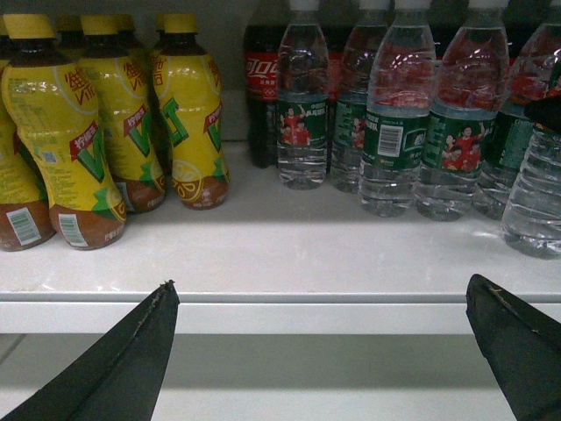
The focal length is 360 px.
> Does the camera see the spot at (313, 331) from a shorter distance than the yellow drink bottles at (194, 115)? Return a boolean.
true
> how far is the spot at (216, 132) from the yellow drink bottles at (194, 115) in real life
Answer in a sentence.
Taking depth into account, the yellow drink bottles at (194, 115) and the spot at (216, 132) are 3.6 cm apart.
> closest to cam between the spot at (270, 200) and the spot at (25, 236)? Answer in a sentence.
In the depth comparison of the spot at (270, 200) and the spot at (25, 236), the closer one is the spot at (25, 236).
